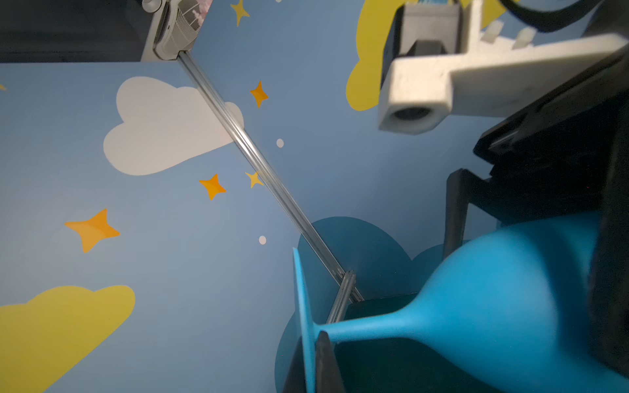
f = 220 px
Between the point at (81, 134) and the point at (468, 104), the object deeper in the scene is the point at (81, 134).
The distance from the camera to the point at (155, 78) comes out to 57 centimeters.
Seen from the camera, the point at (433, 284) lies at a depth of 11 centimeters.
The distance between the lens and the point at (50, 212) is 36 centimeters.
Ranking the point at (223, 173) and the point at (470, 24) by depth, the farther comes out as the point at (223, 173).
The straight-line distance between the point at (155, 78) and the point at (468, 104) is 71 centimeters.
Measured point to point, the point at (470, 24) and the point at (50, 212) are 56 centimeters apart.
